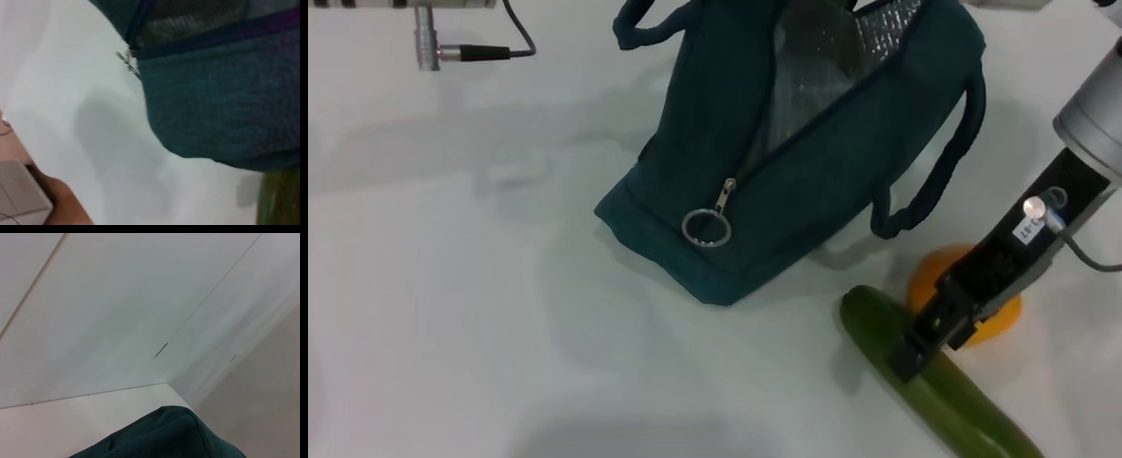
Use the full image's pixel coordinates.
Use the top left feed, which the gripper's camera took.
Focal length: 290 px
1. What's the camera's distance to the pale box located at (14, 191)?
The depth is 52.1 in.
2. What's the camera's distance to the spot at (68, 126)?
The depth is 16.8 in.
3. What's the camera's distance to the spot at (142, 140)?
The depth is 14.4 in.
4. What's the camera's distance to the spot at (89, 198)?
The depth is 15.8 in.
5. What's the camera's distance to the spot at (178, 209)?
The depth is 13.5 in.
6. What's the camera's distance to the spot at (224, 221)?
The depth is 12.5 in.
